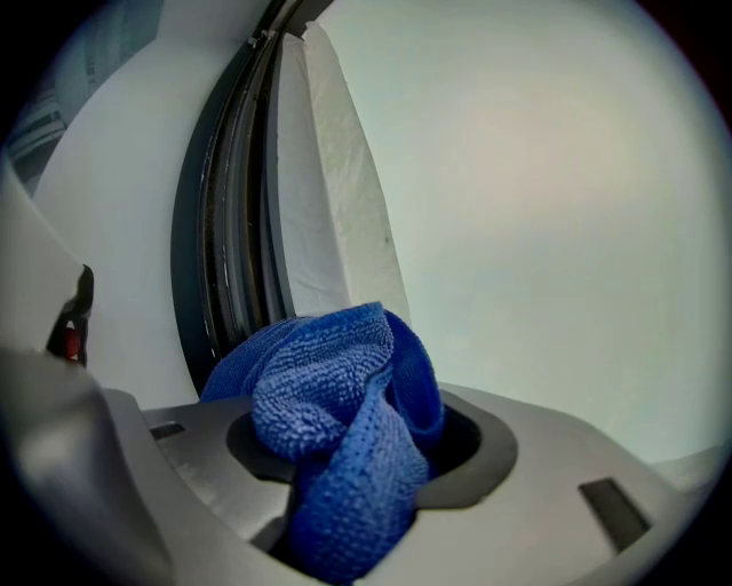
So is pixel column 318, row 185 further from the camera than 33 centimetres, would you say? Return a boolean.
False

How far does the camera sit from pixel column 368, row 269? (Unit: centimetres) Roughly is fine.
12 centimetres.

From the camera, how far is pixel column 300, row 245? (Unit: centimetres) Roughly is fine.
12 centimetres, roughly.

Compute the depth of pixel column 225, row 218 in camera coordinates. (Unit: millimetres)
It's 91 millimetres away.

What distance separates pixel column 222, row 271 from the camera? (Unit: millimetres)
It's roughly 88 millimetres from the lens.

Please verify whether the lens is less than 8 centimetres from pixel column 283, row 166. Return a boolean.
False

